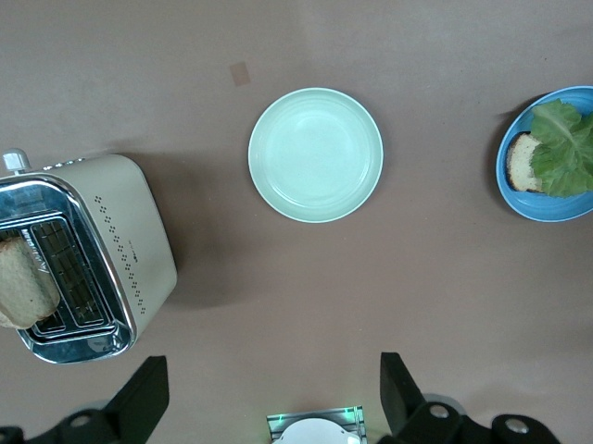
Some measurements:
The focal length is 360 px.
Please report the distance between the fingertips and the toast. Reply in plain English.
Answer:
The gap from the gripper tips to the toast is around 40.9 centimetres.
